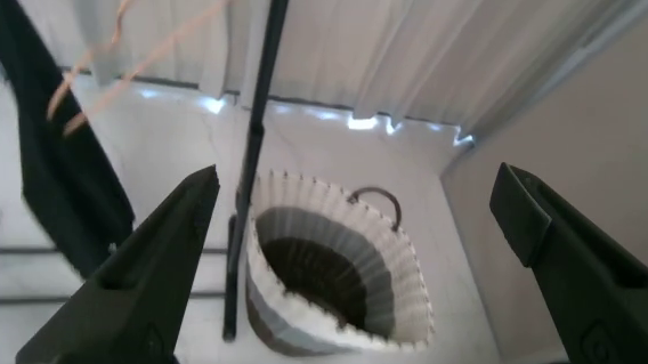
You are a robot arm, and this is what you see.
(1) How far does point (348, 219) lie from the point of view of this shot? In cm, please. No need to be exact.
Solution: ~100 cm
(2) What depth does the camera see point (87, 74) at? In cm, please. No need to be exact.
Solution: ~143 cm
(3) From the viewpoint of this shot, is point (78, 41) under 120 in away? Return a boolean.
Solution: True
